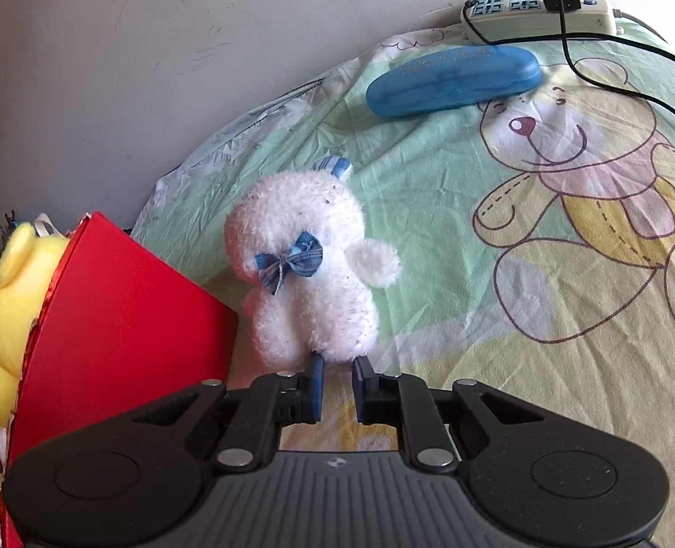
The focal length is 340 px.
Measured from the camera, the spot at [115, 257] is 16.0 cm away.
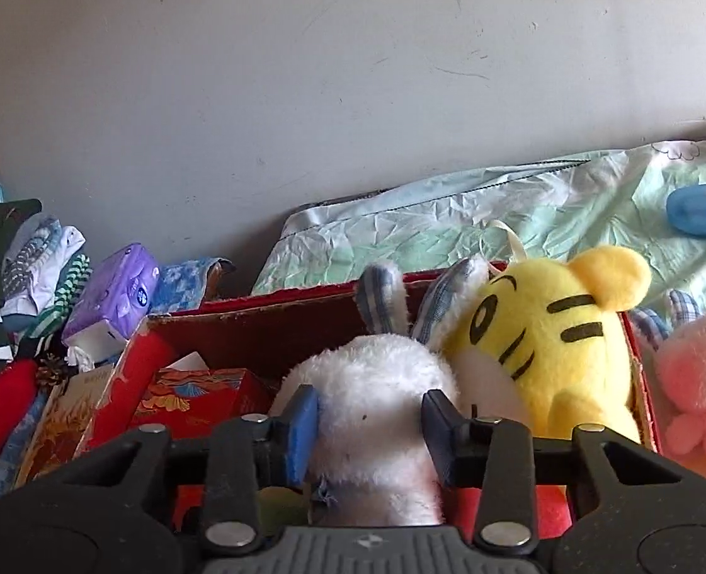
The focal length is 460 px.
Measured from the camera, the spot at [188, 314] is 29.9 cm away.
